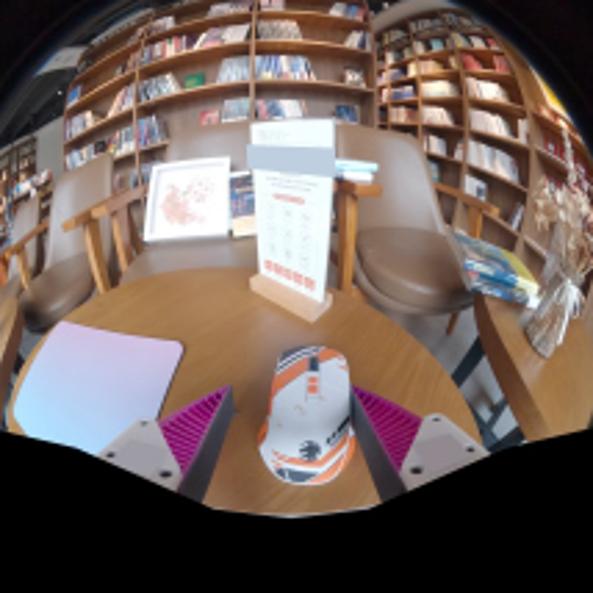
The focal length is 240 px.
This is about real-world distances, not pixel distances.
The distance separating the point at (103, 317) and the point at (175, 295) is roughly 0.120 meters.
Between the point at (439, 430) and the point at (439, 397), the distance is 0.135 meters.
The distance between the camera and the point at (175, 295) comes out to 0.309 meters.
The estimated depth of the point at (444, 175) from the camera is 2.088 meters.
